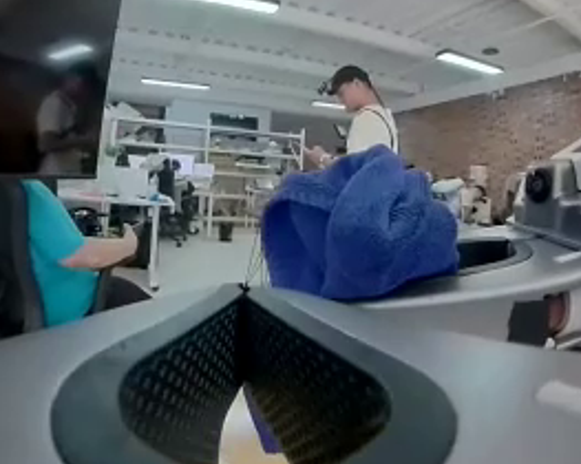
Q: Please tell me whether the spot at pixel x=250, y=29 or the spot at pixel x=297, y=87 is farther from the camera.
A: Ranking the spot at pixel x=250, y=29 and the spot at pixel x=297, y=87 by depth, the farther comes out as the spot at pixel x=297, y=87.
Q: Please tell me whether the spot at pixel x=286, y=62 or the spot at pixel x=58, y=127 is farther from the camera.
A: Ranking the spot at pixel x=286, y=62 and the spot at pixel x=58, y=127 by depth, the farther comes out as the spot at pixel x=286, y=62.
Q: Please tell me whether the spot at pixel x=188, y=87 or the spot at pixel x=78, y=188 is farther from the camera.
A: Ranking the spot at pixel x=188, y=87 and the spot at pixel x=78, y=188 by depth, the farther comes out as the spot at pixel x=188, y=87.
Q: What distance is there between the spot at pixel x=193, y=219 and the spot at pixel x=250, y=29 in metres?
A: Going straight from the spot at pixel x=193, y=219 to the spot at pixel x=250, y=29 covers 2.67 m.
